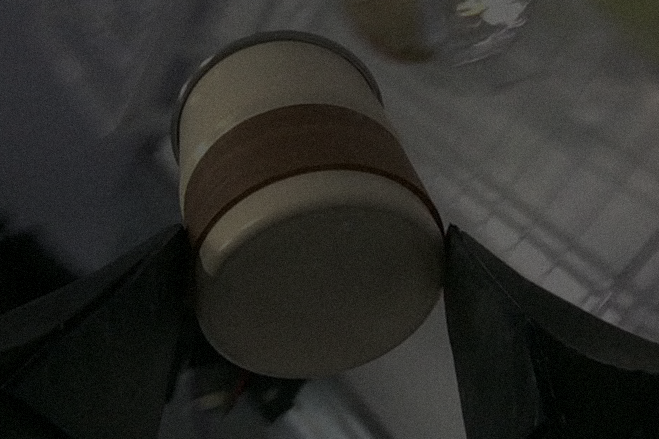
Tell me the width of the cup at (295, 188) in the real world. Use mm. Close to 59 mm.
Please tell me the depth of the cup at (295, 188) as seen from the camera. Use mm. Somewhere near 125 mm.
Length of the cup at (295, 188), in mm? I'd say 101 mm.
